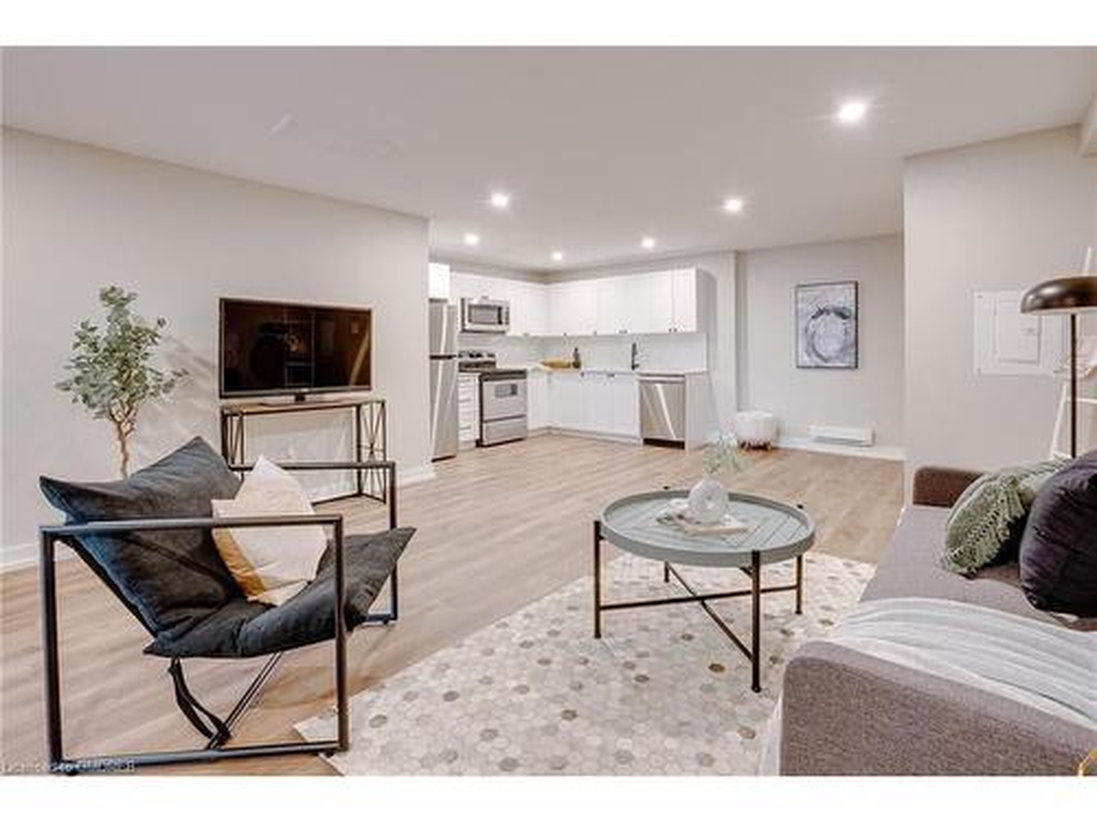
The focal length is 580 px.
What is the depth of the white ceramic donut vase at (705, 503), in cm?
231.3
